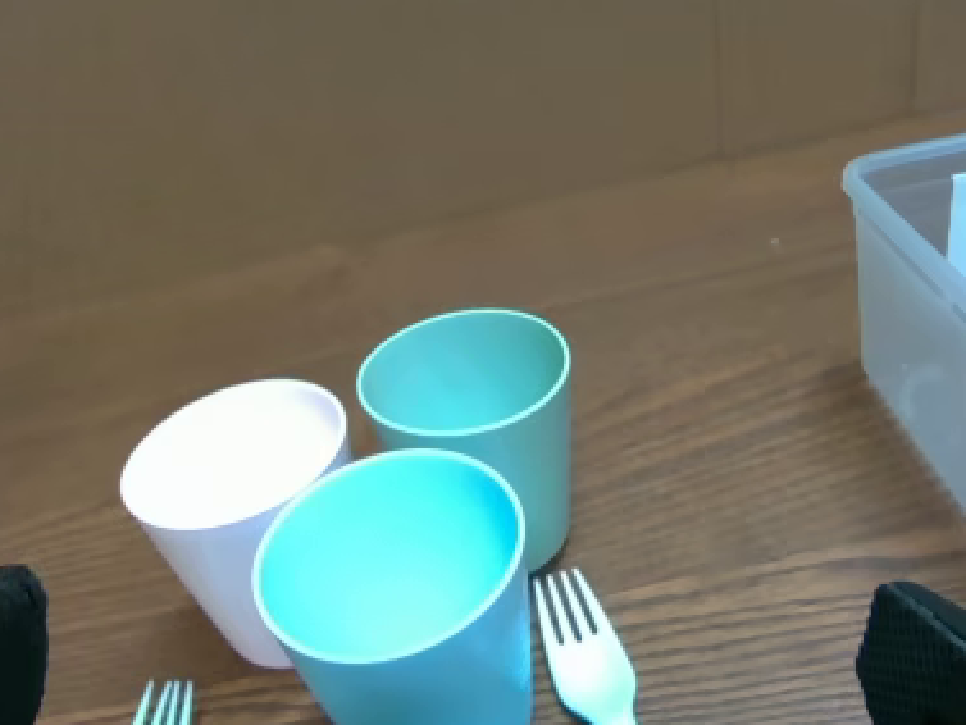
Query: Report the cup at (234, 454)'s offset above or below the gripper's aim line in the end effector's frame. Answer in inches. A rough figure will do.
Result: down: 4 inches
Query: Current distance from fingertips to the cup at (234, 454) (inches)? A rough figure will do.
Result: 9 inches
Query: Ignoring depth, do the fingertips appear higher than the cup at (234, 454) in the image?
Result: no
